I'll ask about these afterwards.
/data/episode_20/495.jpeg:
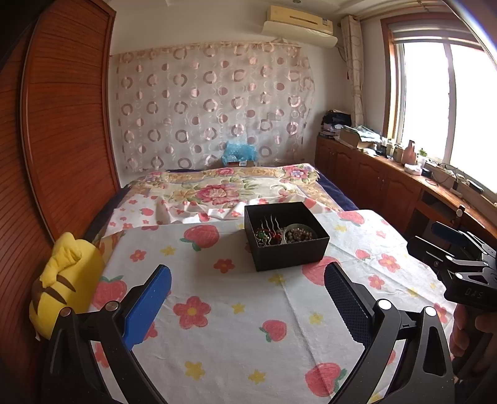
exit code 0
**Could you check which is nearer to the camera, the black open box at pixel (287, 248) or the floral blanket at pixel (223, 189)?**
The black open box

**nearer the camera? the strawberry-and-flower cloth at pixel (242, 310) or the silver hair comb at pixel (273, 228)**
The strawberry-and-flower cloth

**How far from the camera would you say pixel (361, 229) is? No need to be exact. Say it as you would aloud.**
Four hundred eleven millimetres

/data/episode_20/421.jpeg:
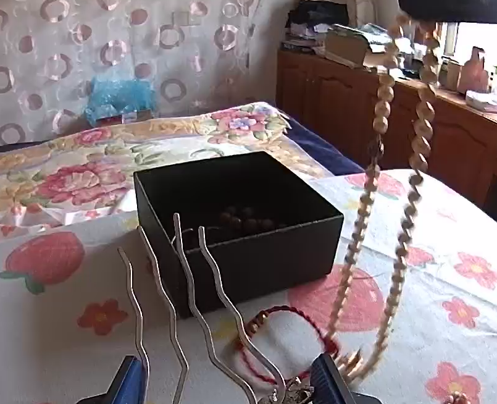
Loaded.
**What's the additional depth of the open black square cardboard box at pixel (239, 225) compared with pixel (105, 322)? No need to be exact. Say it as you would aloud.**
Seventy-six millimetres

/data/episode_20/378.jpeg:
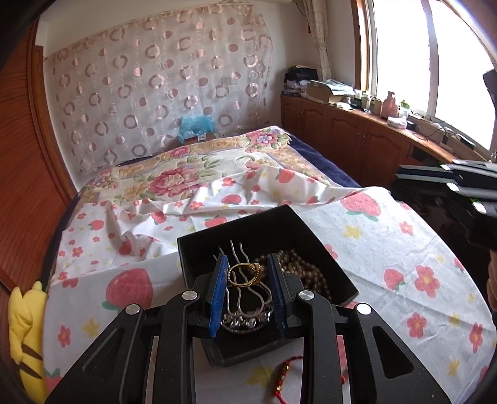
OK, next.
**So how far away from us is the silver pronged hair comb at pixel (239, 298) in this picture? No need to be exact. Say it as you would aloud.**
One hundred seventy-five millimetres

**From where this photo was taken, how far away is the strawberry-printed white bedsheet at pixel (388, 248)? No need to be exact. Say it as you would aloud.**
Two hundred eighteen millimetres

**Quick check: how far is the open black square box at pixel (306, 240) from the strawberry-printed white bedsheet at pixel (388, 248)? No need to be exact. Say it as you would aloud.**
One hundred forty-nine millimetres

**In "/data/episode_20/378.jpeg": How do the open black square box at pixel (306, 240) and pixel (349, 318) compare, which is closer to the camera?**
Pixel (349, 318)

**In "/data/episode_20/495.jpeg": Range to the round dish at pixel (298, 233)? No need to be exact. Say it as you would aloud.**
Three hundred forty-eight millimetres

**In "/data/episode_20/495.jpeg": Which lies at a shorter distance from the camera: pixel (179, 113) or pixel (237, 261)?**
Pixel (237, 261)

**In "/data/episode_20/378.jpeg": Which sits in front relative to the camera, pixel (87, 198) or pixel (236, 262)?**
Pixel (236, 262)

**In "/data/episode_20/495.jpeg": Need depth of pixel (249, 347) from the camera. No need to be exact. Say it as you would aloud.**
One hundred ninety-seven millimetres

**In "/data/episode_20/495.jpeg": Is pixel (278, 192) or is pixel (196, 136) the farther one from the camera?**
Pixel (196, 136)

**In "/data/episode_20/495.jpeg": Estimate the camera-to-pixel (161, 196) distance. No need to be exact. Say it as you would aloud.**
One thousand seventy-five millimetres

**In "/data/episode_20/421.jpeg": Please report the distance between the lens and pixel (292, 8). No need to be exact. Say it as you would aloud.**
Two thousand one hundred sixty-eight millimetres

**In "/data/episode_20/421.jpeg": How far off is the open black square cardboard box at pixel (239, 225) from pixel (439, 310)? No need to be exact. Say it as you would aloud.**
One hundred seventy-nine millimetres

